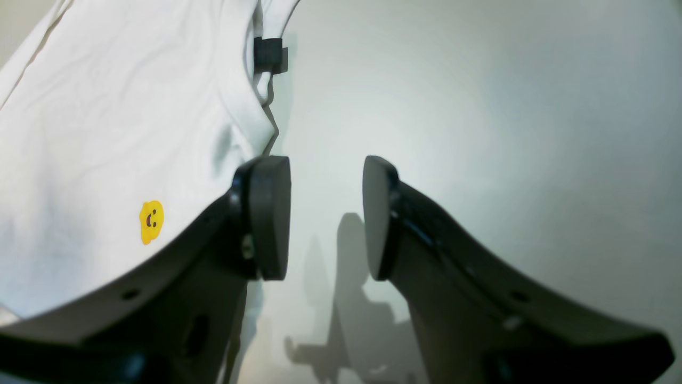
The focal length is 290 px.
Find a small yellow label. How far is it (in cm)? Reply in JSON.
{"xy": [152, 208], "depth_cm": 23.0}
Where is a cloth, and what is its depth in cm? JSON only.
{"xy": [136, 123], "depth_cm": 24.3}
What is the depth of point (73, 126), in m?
0.263
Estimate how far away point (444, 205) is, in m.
0.177
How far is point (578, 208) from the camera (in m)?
0.160
